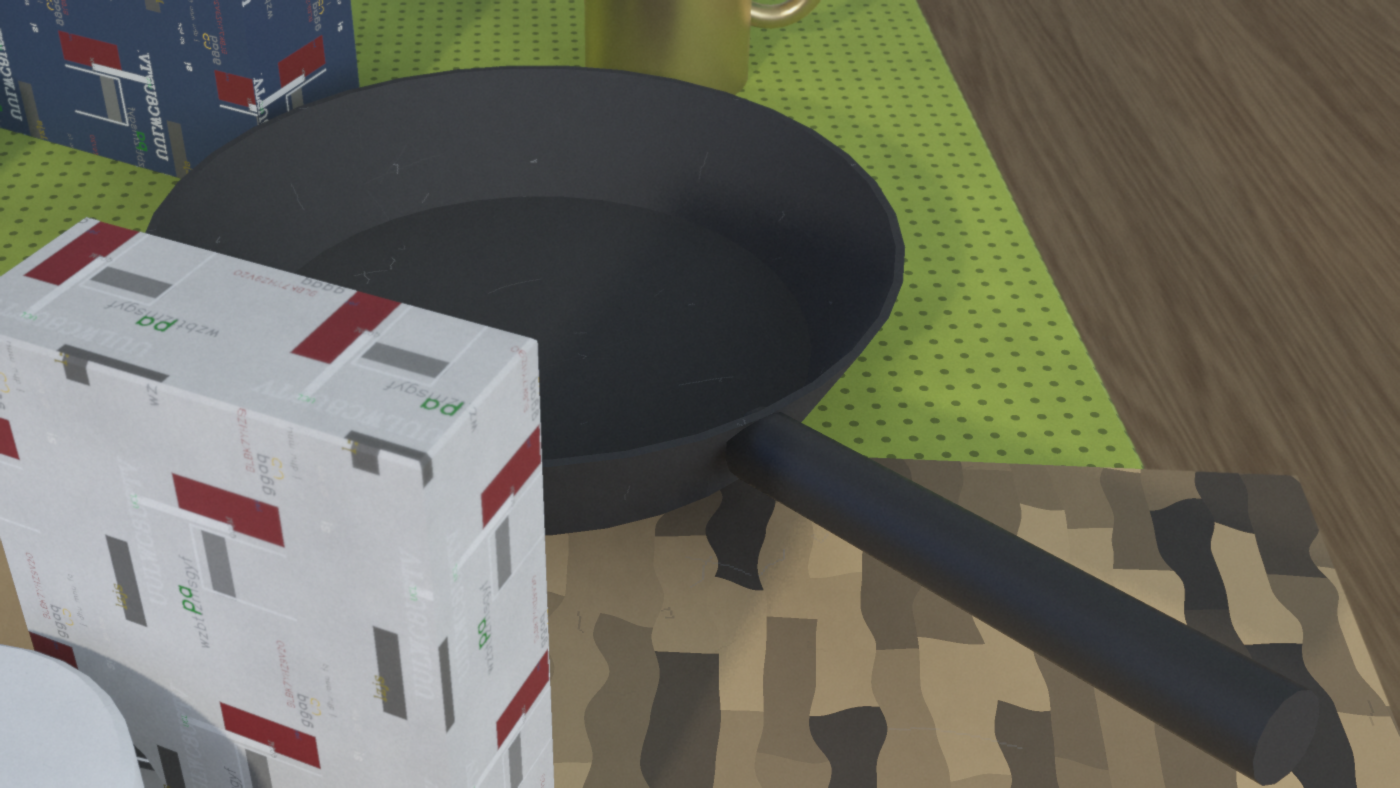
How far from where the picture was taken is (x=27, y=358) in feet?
0.873

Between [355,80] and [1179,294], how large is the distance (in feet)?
4.567

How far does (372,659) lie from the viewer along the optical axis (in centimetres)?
27.4

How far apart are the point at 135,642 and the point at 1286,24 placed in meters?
2.461

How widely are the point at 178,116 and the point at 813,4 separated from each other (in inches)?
10.41

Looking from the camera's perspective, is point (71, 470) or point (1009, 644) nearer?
point (71, 470)

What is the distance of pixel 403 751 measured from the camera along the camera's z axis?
28.5 centimetres

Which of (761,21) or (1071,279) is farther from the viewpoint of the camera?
(1071,279)

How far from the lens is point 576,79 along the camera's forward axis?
62.3cm

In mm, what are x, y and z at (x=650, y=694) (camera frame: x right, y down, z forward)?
(-13, 78, 431)

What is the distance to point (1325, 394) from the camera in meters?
1.726

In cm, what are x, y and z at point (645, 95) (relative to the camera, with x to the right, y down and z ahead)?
(-2.0, -11.1, 62.0)

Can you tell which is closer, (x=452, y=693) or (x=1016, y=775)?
(x=452, y=693)

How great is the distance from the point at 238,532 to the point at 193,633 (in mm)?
32

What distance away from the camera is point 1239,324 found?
5.993 ft

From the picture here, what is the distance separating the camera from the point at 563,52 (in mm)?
739

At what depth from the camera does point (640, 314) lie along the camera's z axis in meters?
0.566
